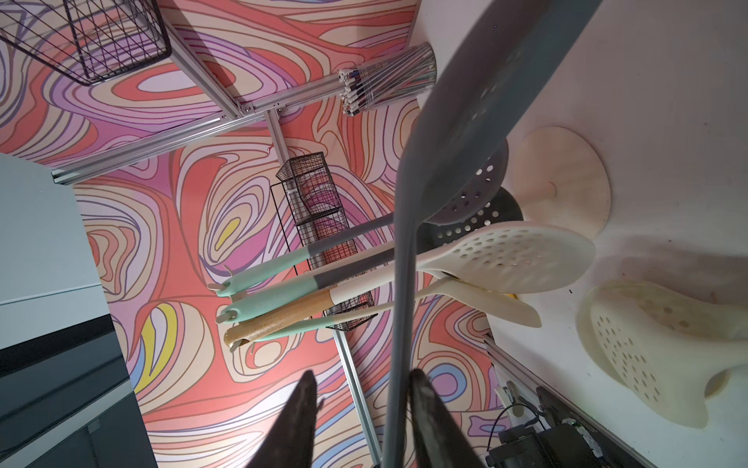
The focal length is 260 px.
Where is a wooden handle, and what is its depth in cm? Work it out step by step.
Pixel: (258, 327)
Edges: (224, 341), (330, 297)
Span in the image = sqrt((330 - 224)^2 + (341 - 297)^2) = 115 px
Actual span: about 12.0 cm
Depth = focal length * actual span / span in the image = 260 * 12.0 / 115 = 27.1 cm
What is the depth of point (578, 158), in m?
0.279
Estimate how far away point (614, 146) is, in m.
0.246
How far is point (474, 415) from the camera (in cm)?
70.8
